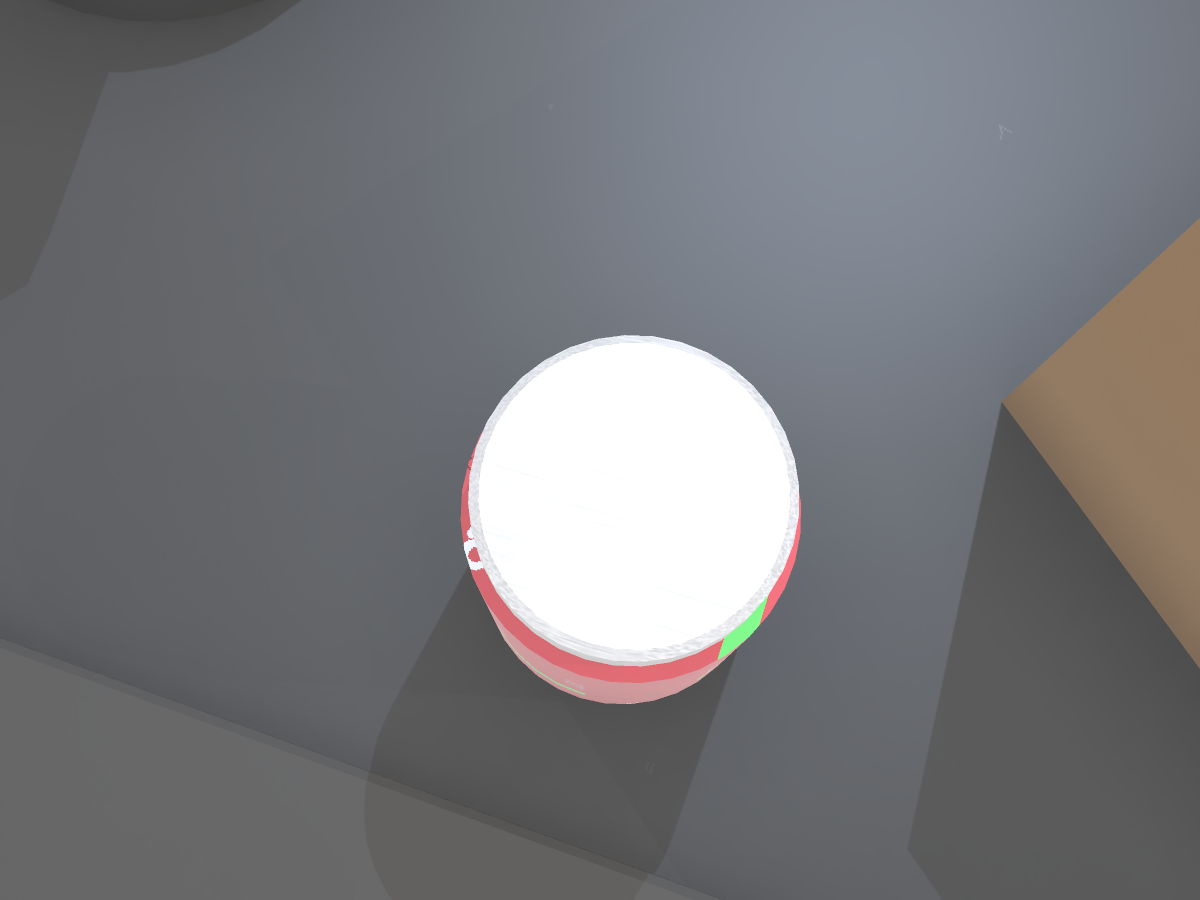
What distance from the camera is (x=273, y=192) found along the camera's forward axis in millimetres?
423

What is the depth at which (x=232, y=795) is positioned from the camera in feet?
1.254

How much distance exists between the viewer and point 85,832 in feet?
1.247

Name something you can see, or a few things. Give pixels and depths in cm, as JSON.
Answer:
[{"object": "jar", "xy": [630, 516], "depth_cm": 30.3}]

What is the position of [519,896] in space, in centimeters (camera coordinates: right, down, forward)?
(-1.8, 10.0, 37.9)

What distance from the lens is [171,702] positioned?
38.8 centimetres

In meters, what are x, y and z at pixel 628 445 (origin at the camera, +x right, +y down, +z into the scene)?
(0.005, -0.001, 0.306)

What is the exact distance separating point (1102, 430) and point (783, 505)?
0.102m

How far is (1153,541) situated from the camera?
0.382 meters

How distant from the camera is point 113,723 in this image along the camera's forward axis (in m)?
0.385

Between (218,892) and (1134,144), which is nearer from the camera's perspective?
(218,892)

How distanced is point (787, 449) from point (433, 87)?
0.560 ft

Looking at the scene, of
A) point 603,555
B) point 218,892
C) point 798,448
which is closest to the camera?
point 603,555

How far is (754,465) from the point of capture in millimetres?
306

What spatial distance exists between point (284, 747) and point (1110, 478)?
0.646ft

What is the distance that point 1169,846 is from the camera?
39.4 cm

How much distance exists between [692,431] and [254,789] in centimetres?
14.5

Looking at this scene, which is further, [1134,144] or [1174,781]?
[1134,144]
